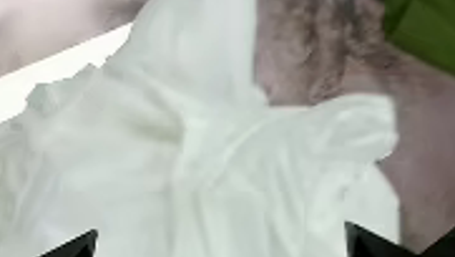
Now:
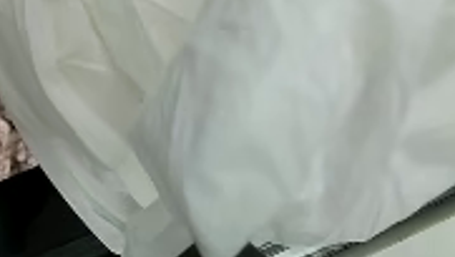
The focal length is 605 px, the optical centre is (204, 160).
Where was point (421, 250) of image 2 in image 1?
out of view
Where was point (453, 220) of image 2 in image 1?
out of view
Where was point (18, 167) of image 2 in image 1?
out of view
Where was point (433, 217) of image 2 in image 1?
out of view
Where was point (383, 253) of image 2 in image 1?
out of view
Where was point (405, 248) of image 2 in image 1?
out of view
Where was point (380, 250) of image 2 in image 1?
out of view
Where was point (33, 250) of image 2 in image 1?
out of view
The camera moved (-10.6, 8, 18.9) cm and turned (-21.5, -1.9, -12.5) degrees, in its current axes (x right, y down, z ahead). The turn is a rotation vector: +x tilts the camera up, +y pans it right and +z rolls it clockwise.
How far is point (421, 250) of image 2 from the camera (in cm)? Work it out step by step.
Match in image 1: out of view, so can't triangulate
Depth by eye ≈ 32.5 cm
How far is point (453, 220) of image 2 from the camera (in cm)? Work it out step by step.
Match in image 1: out of view, so can't triangulate
Depth by eye ≈ 32.7 cm
